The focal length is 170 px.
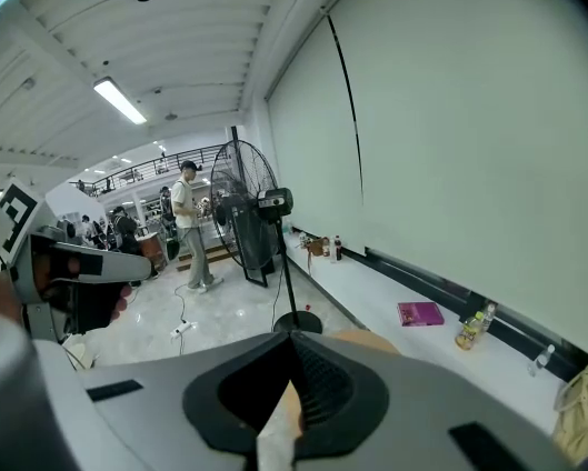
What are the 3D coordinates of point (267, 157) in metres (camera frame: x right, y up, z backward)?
(-0.422, 1.270, -2.608)

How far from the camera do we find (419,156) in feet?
2.37

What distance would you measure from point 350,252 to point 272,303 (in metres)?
0.97

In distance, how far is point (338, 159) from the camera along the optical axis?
52.07 inches

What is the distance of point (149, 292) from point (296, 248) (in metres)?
2.52

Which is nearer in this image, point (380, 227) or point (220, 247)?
point (380, 227)

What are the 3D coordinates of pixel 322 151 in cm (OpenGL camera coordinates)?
(26.7, 77.9, -149.0)

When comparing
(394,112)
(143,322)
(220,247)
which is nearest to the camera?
(394,112)

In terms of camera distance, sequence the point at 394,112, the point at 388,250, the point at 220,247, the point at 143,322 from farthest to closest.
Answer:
the point at 220,247 > the point at 143,322 > the point at 388,250 > the point at 394,112

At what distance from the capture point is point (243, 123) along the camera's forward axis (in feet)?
10.34

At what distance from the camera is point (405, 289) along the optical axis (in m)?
1.04

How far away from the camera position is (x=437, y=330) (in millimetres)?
647

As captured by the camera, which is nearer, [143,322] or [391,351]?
[391,351]

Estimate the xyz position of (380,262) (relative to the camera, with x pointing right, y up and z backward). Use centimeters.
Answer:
(74.0, -22.2, -134.0)

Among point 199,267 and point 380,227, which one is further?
point 199,267

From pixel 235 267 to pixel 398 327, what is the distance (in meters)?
2.52

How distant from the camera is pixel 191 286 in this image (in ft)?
6.85

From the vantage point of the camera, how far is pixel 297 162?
2.02 m

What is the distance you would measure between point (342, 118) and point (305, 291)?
170.1 cm

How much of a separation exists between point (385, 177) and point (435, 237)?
0.46 meters

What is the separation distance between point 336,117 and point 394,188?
0.76m

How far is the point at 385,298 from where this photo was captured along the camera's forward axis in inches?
39.86

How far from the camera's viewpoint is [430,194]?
28.26 inches
